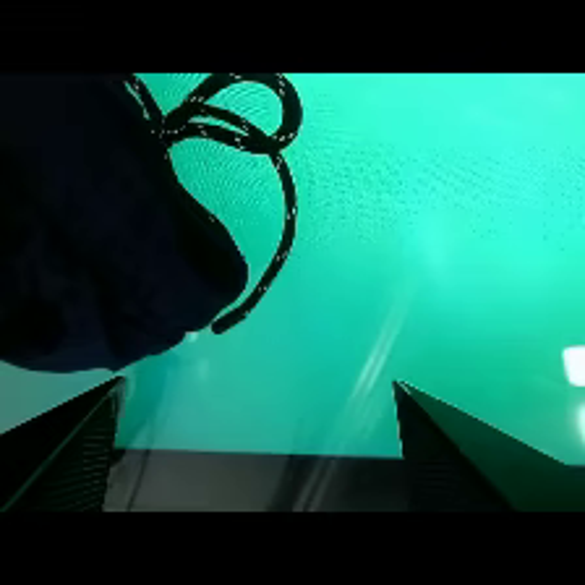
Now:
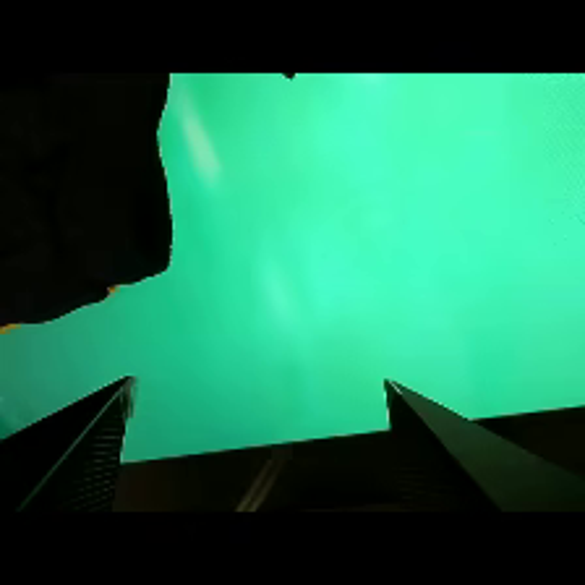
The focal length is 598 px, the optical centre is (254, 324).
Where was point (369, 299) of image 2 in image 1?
[566, 257]
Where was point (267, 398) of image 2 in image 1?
[378, 394]
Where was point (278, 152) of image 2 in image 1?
out of view
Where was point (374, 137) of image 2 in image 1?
out of view
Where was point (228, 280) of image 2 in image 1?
[311, 221]
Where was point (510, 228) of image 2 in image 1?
out of view
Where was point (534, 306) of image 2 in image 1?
out of view
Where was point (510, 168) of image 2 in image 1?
out of view
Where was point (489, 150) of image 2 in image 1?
out of view
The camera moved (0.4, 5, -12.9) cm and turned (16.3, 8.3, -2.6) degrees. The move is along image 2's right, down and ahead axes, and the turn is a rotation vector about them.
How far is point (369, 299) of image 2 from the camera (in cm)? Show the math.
Match in image 1: (566, 257)
Lens distortion: small
Without the rotation = (566, 257) rotated by (-16.3, -8.3, 2.6) degrees = (464, 439)
Parallax in y = 439 - 299 = 140 px
Pixels from centre = 439 - 324 = 115 px
Depth = (focal length × move down - pixels from centre × move ahead) / parallax = (598 × 5 - 115 × (-12.9)) / 140 = (2990 - (-1483.5)) / 140 = 4473.5 / 140 = 32.0 cm
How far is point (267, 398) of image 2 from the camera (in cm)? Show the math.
Match in image 1: (378, 394)
Lens distortion: small
Without the rotation = (378, 394) rotated by (-16.3, -8.3, 2.6) degrees = (288, 579)
Parallax in y = 579 - 398 = 181 px
Pixels from centre = 579 - 324 = 255 px
Depth = (focal length × move down - pixels from centre × move ahead) / parallax = (598 × 5 - 255 × (-12.9)) / 181 = (2990 - (-3289.5)) / 181 = 6279.5 / 181 = 34.7 cm
